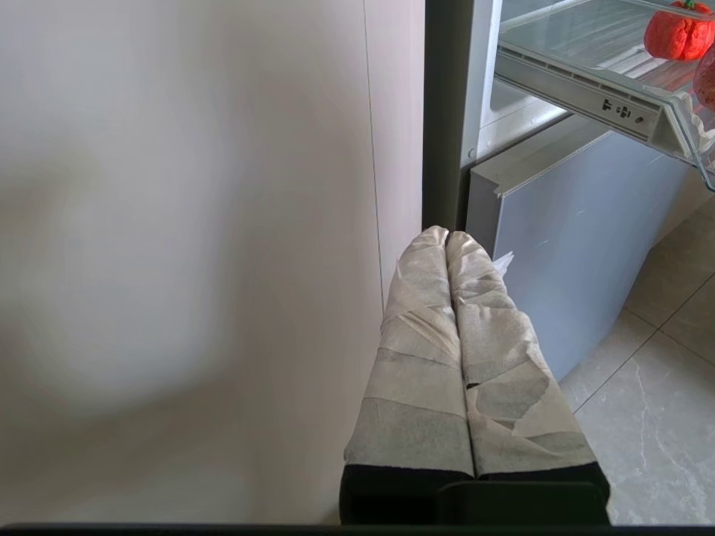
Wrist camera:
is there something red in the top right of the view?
yes, there's a red object up in the top right corner.
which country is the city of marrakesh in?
morocco
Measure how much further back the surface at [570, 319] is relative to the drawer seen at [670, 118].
531 mm
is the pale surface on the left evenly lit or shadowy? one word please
shadowy
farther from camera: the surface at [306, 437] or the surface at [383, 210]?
the surface at [306, 437]
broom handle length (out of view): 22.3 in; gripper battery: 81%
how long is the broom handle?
22.3 in
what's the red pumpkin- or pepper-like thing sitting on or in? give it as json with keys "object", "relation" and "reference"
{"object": "red pumpkin- or pepper-like thing", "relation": "in", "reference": "clear tray or drawer of the open appliance"}
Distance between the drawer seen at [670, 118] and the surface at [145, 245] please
448 mm
